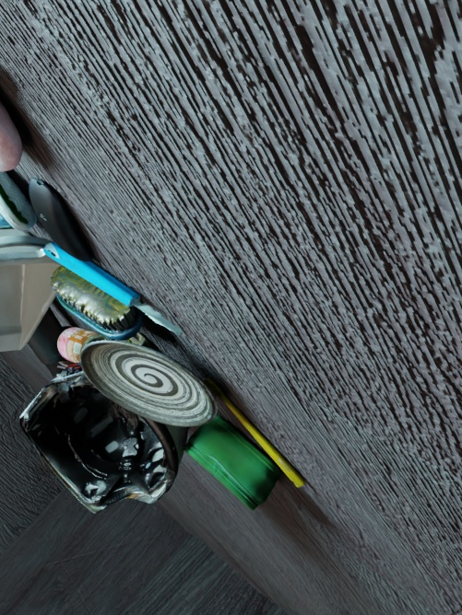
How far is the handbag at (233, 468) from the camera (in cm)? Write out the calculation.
Edges: (197, 429), (271, 493)
Actual size across the view: about 13.2 cm
Apparent size = sqrt((271 - 197)^2 + (493 - 429)^2) = 98 px
Focal length: about 850 px
Distance from the camera = focal length * actual size / apparent size = 850 * 13.2 / 98 = 114.5 cm
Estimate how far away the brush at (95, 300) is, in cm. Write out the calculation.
Edges: (52, 284), (137, 335)
Actual size across the view: about 12.0 cm
Apparent size = sqrt((137 - 52)^2 + (335 - 284)^2) = 99 px
Distance from the camera = focal length * actual size / apparent size = 850 * 12.0 / 99 = 103.0 cm
